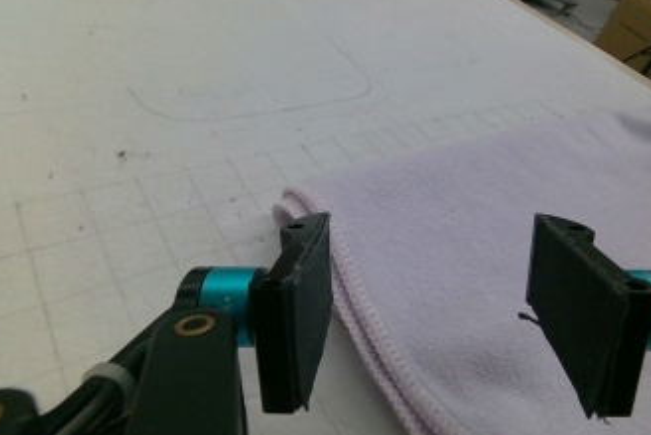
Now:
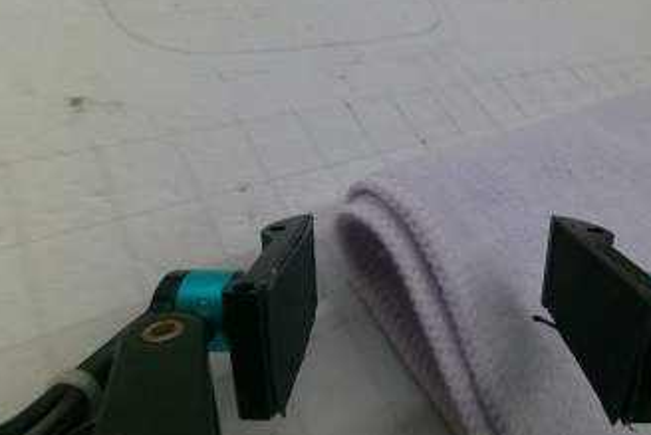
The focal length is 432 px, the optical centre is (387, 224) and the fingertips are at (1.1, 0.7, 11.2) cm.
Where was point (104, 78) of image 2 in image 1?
[137, 139]
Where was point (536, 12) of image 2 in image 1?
[449, 76]
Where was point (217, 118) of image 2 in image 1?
[213, 159]
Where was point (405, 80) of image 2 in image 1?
[345, 128]
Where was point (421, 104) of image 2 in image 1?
[357, 143]
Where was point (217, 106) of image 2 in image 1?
[212, 152]
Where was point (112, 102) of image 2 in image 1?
[144, 153]
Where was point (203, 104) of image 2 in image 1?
[203, 151]
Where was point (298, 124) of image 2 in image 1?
[268, 160]
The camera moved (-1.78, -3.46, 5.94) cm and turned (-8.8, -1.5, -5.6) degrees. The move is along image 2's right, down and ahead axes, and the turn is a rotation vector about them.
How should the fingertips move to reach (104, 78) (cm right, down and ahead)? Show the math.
In image 1: (137, 139)
Lens distortion: small
Without the rotation = (137, 139) rotated by (8.8, 1.5, 5.6) degrees = (153, 44)
Shift in x = 153 − 104 = 49 px
Pixels from centre = 153 − 387 = -234 px
Depth = (focal length × move right − pixels from centre × move ahead) ÷ shift = (432 × (-1.78) − (-234) × 5.94) ÷ 49 = (-768.96 − (-1389.96)) ÷ 49 = 621 ÷ 49 = 12.7 cm
Right of the camera = (x − centre x) × depth ÷ focal length = (104 − 387) × 12.7 ÷ 432 = -8.3 cm
Down from the camera = (y − centre y) × depth ÷ focal length = (78 − 224) × 12.7 ÷ 432 = -4.3 cm
From the fingertips = (right, down, depth) − fingertips = (-8.3, -4.3, 12.7) − (1.1, 0.7, 11.2) = (-9.4, -5.0, 1.5) cm
Between the fingers? no
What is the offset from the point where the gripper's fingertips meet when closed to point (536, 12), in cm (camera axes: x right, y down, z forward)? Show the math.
In image 1: (449, 76)
Lens distortion: small
Without the rotation = (449, 76) rotated by (8.8, 1.5, 5.6) degrees = (484, 4)
Shift in x = 484 − 536 = -52 px
Pixels from centre = 484 − 387 = 97 px
Depth = (focal length × move right − pixels from centre × move ahead) ÷ shift = (432 × (-1.78) − 97 × 5.94) ÷ (-52) = (-768.96 − 576.18) ÷ (-52) = -1345.14 ÷ (-52) = 25.9 cm
Right of the camera ≈ 9.0 cm
Down from the camera ≈ -12.8 cm
From the fingertips = (right, down, depth) − fingertips = (9.0, -12.8, 25.9) − (1.1, 0.7, 11.2) = (7.9, -13.5, 14.7) cm
Between the fingers? no
